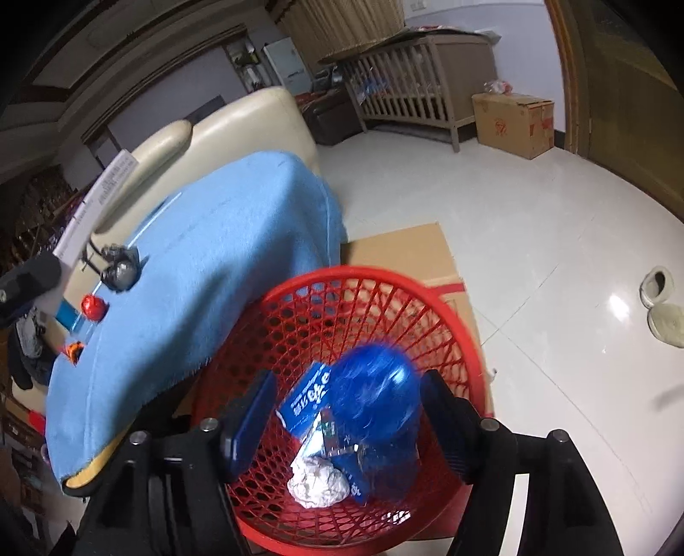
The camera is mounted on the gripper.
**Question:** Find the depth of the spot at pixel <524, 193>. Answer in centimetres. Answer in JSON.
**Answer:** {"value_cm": 101.7}

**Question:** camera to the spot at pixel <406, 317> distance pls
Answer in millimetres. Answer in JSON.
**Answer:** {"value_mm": 233}

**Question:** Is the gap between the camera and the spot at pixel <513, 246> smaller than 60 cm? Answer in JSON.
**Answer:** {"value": false}

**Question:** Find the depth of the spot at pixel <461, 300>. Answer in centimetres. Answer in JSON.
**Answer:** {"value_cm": 33.4}

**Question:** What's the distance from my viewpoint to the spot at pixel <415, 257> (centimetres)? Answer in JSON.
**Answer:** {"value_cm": 39.8}

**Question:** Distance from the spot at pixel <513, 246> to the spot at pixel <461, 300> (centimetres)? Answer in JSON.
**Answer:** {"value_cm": 75.7}

